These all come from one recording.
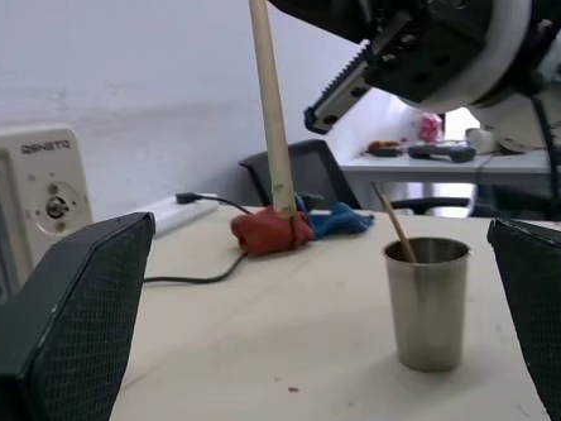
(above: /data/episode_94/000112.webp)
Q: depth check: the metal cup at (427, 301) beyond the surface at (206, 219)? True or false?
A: False.
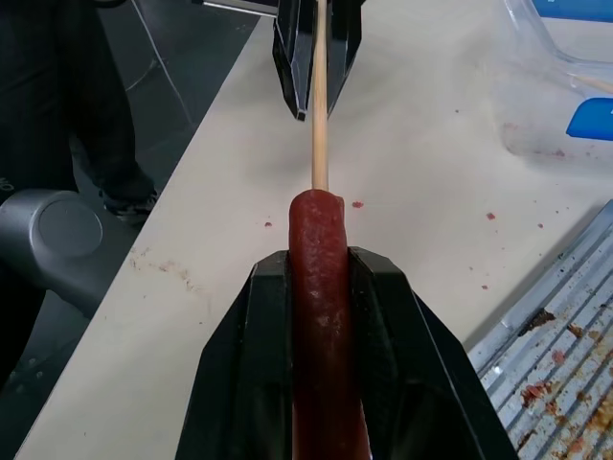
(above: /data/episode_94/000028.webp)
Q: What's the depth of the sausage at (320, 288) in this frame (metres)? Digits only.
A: 0.084
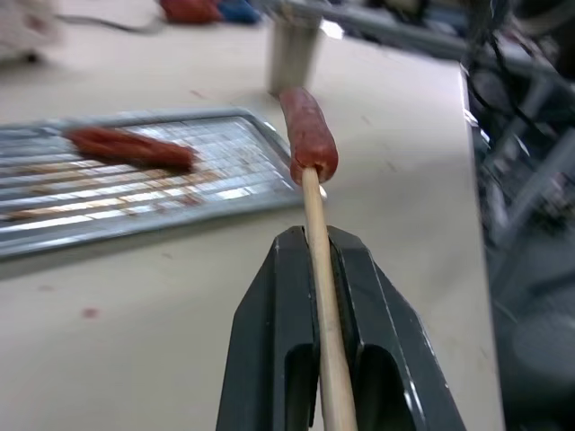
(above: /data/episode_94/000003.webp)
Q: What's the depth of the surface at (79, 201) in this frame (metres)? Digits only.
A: 0.217
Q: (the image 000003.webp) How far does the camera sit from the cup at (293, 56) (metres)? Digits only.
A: 0.382
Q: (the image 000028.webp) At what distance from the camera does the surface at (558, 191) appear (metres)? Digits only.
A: 0.232
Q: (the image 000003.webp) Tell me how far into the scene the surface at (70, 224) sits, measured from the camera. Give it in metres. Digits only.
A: 0.199
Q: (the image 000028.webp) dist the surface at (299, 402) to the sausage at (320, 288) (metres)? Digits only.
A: 0.024
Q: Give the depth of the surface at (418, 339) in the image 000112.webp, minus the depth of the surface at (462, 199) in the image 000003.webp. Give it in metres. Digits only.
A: 0.059
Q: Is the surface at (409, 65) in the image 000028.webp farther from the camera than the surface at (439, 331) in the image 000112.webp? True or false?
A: False.
